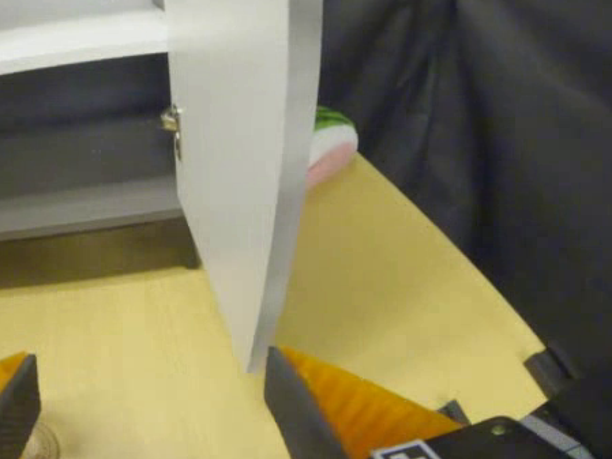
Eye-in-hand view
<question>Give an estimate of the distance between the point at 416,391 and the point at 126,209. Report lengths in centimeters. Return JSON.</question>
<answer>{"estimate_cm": 43.7}</answer>
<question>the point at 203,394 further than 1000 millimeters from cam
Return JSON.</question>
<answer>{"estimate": false}</answer>
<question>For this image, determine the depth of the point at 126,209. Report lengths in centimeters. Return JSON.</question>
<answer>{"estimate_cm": 49.5}</answer>
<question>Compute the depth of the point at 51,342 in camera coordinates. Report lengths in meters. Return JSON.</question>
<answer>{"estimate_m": 0.457}</answer>
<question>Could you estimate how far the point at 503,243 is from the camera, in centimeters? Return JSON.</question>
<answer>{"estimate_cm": 107.4}</answer>
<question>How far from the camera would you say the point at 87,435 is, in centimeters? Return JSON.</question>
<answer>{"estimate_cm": 37.8}</answer>
